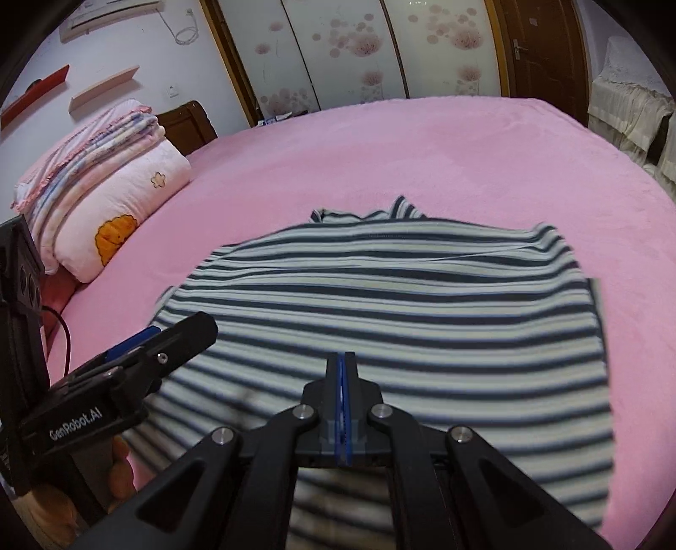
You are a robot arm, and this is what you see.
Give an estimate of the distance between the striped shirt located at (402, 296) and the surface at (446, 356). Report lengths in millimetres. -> about 62 millimetres
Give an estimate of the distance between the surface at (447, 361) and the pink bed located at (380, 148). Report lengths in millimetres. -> about 467 millimetres
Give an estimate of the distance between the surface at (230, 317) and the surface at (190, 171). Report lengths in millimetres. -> about 913 millimetres
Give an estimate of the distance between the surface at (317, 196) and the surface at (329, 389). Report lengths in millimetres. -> about 339 millimetres
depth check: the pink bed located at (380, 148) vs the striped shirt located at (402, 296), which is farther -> the pink bed
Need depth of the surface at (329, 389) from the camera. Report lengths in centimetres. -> about 9.3 centimetres
